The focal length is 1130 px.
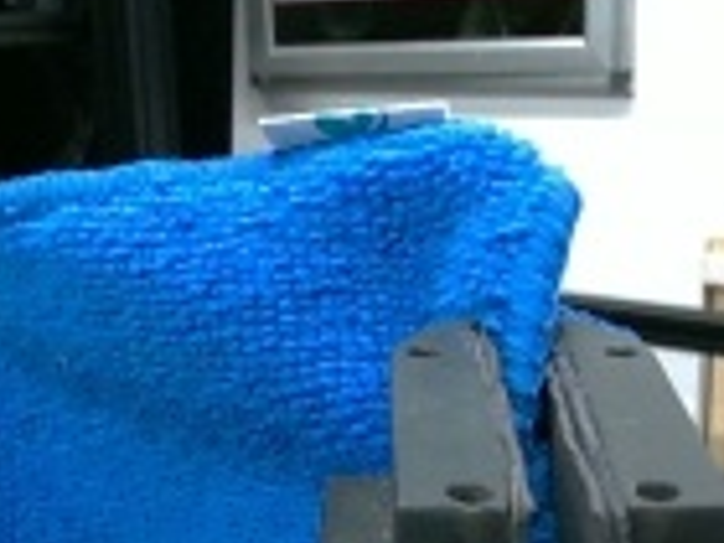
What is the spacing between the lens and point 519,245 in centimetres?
9.5

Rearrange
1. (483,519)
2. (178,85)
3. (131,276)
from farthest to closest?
(178,85) > (131,276) > (483,519)

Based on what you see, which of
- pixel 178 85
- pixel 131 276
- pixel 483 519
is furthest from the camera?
pixel 178 85

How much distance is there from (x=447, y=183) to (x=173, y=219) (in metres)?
0.05

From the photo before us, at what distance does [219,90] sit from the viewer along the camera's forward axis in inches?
60.33

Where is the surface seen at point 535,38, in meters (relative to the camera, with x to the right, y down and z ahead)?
(0.227, -0.301, 1.475)

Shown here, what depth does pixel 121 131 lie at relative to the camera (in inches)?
61.05

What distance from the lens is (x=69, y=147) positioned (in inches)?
63.94

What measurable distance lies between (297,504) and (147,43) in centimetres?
145.2

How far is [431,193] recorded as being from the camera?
9.8 centimetres

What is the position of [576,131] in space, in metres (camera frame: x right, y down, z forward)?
(0.282, -0.181, 1.473)

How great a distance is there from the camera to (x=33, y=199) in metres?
0.15

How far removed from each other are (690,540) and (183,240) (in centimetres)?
7.5

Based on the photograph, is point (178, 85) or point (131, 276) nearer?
point (131, 276)

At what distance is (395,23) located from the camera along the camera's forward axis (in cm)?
160.9

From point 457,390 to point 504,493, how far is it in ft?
0.06

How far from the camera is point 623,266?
4.799ft

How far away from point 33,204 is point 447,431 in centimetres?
8.4

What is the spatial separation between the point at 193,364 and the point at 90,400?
26mm

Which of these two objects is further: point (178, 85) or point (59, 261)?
point (178, 85)

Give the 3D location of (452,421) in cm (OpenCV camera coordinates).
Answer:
(0.7, 1.2, 8.7)

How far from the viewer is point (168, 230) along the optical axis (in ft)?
0.44
